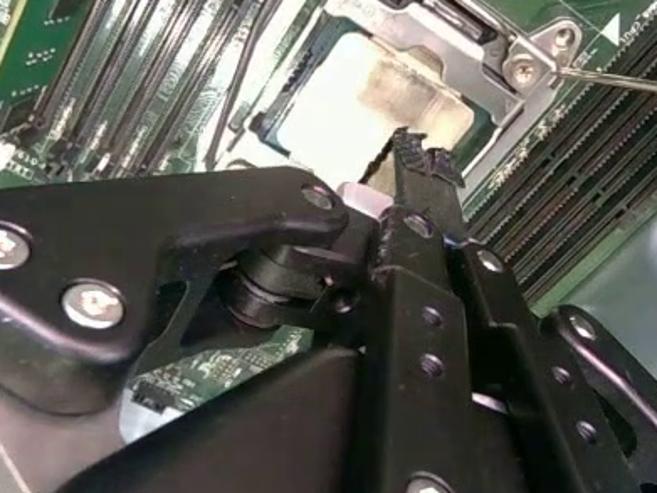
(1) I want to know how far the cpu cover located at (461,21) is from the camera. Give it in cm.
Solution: 16.4 cm
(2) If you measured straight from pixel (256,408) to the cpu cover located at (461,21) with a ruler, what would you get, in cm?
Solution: 12.4 cm
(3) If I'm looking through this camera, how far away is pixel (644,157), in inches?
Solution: 7.4 in
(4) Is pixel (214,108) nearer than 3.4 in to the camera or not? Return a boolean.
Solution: False
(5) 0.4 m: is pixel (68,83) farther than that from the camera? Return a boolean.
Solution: False
